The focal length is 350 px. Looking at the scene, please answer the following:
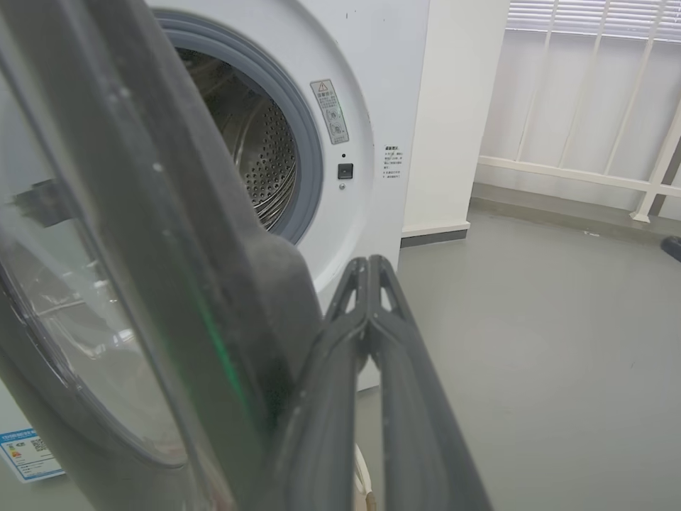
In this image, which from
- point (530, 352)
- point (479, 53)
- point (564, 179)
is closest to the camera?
point (530, 352)

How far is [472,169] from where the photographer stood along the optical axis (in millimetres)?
1266

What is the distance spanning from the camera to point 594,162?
1549mm

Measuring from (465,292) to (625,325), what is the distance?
1.517 feet

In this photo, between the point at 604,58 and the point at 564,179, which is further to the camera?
the point at 564,179

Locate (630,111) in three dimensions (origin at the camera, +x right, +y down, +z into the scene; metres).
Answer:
(1.277, -0.635, 1.377)

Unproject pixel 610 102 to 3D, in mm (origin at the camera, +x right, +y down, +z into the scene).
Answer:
(1201, -685, 1406)

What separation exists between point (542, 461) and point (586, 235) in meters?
1.21

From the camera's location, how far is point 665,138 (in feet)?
4.38

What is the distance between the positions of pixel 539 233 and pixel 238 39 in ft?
4.80

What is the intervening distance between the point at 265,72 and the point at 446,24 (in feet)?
2.77

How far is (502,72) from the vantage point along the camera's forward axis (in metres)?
1.60

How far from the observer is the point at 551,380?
0.76m

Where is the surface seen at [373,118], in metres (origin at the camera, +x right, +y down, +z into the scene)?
(0.043, -0.179, 0.451)

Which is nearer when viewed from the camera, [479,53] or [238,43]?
[238,43]

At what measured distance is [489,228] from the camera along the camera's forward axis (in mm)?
1487

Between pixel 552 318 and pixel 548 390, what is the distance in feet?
0.95

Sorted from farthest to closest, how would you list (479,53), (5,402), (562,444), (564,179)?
(564,179)
(479,53)
(562,444)
(5,402)

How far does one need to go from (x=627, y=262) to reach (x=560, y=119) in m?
0.76

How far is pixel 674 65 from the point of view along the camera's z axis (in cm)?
121.8

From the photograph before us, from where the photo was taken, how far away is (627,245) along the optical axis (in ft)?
4.47

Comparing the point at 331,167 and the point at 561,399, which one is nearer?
the point at 331,167

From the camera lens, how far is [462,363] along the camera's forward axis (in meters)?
0.82
